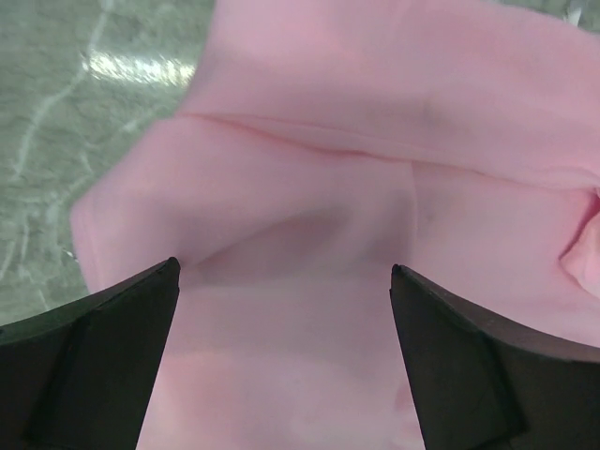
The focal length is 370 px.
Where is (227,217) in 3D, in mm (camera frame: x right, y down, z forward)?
(-33, -5, 172)

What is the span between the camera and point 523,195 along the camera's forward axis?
0.688 feet

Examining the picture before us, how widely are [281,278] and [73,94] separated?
135 mm

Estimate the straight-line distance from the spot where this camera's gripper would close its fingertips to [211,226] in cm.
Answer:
4.6

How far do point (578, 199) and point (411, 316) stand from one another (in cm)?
16.5

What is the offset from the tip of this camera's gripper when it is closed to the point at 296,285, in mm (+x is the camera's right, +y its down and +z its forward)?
(5, 14, 50)

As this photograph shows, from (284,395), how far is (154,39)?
0.656 ft

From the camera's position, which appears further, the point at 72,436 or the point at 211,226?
the point at 211,226

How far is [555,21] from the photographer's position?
0.596 feet

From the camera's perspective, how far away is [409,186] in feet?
0.632

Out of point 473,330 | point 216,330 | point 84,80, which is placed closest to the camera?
point 473,330

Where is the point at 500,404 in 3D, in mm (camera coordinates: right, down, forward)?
(38, 33, 69)

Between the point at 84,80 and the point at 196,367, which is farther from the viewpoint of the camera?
the point at 196,367

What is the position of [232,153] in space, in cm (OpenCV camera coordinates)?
(-3.1, -3.4, 16.8)

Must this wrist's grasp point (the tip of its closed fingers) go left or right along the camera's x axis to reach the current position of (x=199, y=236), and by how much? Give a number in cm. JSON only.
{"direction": "left", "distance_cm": 4.1}

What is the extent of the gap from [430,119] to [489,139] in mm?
36

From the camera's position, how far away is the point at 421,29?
0.174 m

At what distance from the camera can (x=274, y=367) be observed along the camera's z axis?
210 millimetres

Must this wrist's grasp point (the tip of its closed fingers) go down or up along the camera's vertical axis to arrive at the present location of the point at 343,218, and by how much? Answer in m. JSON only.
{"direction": "up", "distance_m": 0.022}

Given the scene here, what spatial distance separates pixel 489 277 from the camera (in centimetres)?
22.0

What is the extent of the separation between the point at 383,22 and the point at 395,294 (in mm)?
125

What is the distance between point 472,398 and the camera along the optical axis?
0.079m

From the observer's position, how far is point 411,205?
0.196 meters

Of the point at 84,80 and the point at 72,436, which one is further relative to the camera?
the point at 84,80

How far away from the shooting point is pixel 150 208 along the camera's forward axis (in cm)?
16.4

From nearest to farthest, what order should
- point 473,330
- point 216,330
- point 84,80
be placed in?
1. point 473,330
2. point 84,80
3. point 216,330

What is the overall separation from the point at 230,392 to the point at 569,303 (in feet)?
0.715
